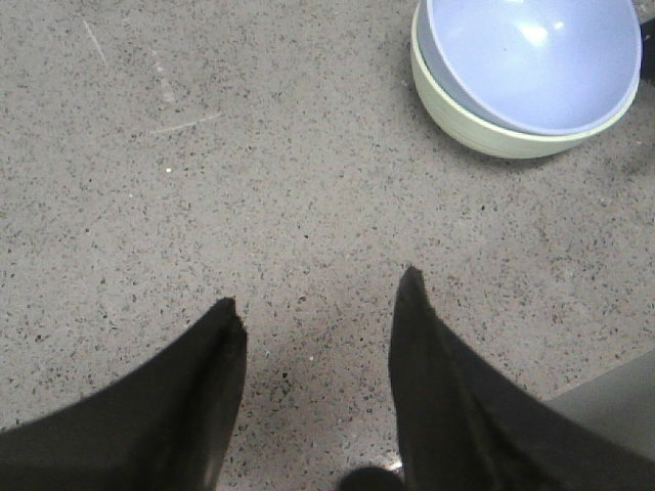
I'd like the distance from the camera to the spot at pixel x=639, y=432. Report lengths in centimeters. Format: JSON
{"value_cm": 26.4}

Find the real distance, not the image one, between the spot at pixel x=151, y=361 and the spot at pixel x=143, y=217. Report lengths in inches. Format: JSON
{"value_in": 8.9}

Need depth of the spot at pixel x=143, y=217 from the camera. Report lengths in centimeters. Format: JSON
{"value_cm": 29.3}

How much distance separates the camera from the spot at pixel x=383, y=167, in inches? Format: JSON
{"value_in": 12.6}

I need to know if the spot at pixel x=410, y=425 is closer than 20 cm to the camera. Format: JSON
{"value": true}

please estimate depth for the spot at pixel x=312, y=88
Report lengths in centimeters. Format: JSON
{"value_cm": 34.1}

